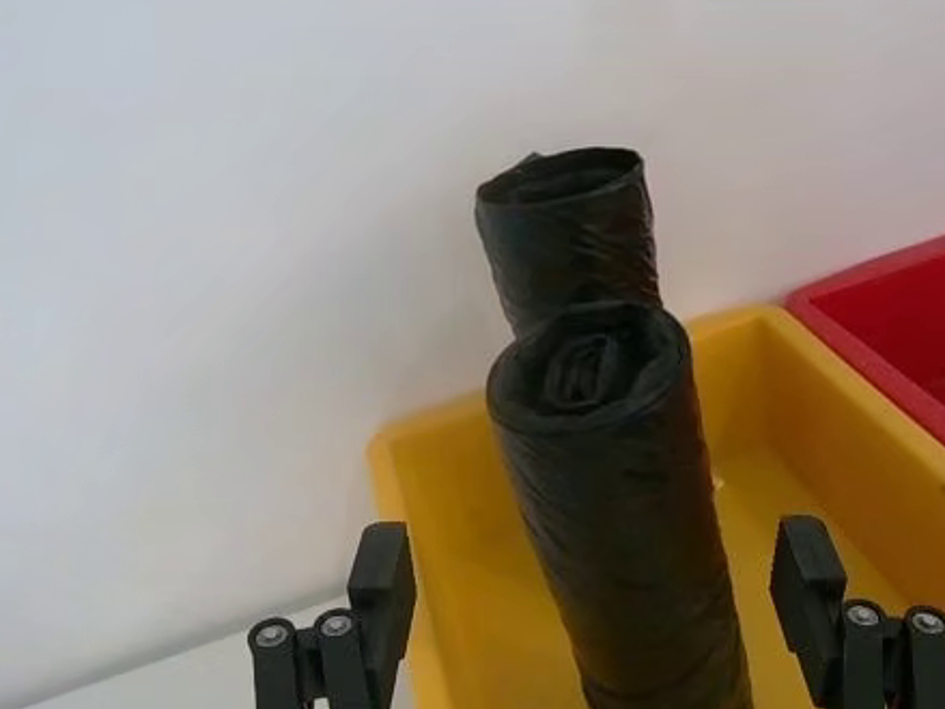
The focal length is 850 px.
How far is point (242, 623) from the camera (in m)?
0.396
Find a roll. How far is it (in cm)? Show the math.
Position in the image: (623, 535)
Edge pixels: (532, 543), (712, 510)
Apparent size = √((712 − 532)² + (543 − 510)²) = 183 px
Real size ≈ 4.1 cm
Depth = focal length × real size ÷ apparent size = 850 × 4.1 ÷ 183 = 19.0 cm
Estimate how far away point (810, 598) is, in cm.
16.0
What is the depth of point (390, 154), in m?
0.292
